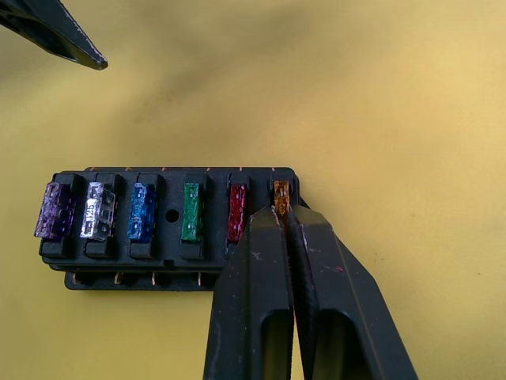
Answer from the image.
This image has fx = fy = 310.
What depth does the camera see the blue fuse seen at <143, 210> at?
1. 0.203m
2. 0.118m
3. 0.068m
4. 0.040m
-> 2
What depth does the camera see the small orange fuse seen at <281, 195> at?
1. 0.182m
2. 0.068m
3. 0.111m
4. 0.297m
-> 3
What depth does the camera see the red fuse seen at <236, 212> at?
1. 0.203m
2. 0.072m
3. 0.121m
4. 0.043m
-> 3
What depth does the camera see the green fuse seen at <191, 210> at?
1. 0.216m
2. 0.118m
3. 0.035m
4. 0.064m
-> 2
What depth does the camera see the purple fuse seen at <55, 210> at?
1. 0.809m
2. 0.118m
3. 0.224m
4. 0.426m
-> 2
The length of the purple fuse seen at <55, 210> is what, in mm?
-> 22mm
